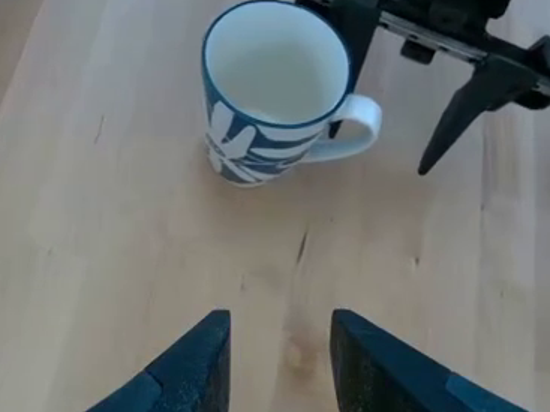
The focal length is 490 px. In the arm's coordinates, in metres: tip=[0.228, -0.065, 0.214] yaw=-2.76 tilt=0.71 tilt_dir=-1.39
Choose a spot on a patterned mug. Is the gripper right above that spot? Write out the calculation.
Patterned mug: pixel (273, 72)
Spot straight below the gripper: (192, 387)
Error right in the picture ≈ 0.037 m
Error up in the picture ≈ 0.180 m
Picture right, in the arm's axes = (cos(yaw), sin(yaw)) = (cos(-2.76), sin(-2.76)) = (-0.928, -0.372)
Picture up, in the arm's axes = (-sin(yaw), cos(yaw)) = (0.372, -0.928)
Move = error right × picture right + error up × picture up = 0.037 × (-0.928, -0.372) + 0.180 × (0.372, -0.928) = (0.033, -0.181) m
Target = tip + move = (0.228, -0.065) + (0.033, -0.181) = (0.261, -0.246) m
Length of the move = √(0.033² + (-0.181)²) = 0.184 m
Lined up (within 0.02 m)? 0.184 ≥ 0.02, so no
